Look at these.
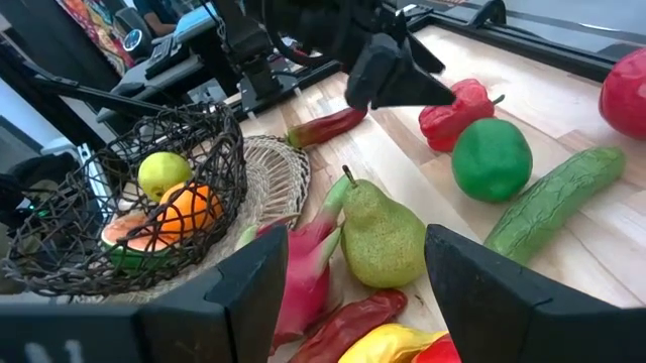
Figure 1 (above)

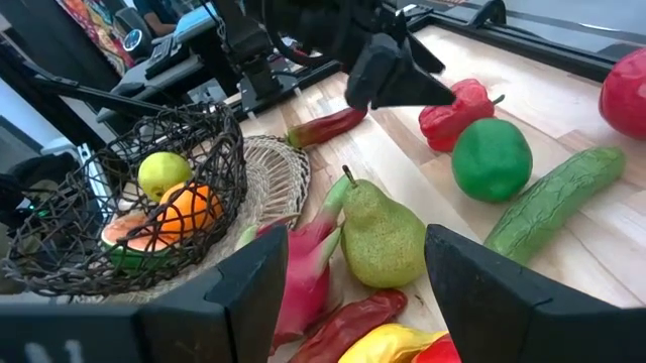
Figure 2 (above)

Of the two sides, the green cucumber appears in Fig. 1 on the right.
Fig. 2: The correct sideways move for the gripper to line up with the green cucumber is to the right.
